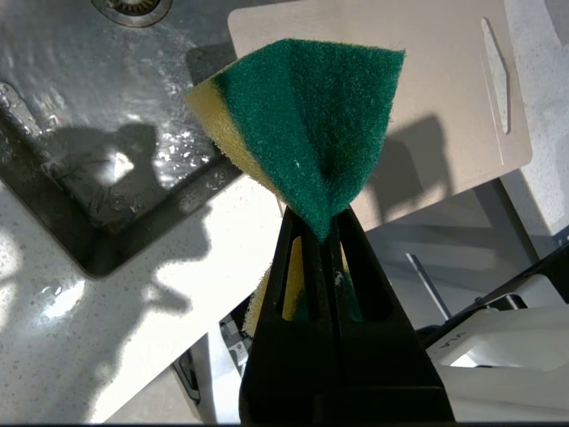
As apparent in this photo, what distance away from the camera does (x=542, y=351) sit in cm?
32.0

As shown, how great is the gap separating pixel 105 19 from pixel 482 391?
0.540 metres

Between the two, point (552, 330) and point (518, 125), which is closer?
point (552, 330)

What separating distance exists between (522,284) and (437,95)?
267 millimetres

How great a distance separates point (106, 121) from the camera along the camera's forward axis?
45.3cm

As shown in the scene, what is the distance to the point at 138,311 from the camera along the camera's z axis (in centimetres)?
35.0

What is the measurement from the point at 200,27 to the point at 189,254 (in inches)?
12.19

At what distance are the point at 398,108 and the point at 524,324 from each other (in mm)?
243

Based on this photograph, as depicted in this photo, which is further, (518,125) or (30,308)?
(518,125)

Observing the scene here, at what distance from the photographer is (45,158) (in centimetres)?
42.3

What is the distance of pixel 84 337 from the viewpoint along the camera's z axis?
33.3 centimetres

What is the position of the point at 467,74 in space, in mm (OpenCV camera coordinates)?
(200, -152, 421)

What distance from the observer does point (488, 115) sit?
44.2 cm

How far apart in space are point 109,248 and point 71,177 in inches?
4.28

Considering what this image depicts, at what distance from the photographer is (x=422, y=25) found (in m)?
0.388

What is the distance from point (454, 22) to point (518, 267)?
0.442 metres

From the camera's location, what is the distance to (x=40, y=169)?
1.341ft

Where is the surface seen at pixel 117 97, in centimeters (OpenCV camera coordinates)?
(-19.9, -13.8, 46.0)

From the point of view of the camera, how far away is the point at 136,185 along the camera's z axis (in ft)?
1.521

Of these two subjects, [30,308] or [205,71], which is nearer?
[30,308]

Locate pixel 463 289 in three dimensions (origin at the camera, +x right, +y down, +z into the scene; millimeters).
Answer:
(387, 165, 827)
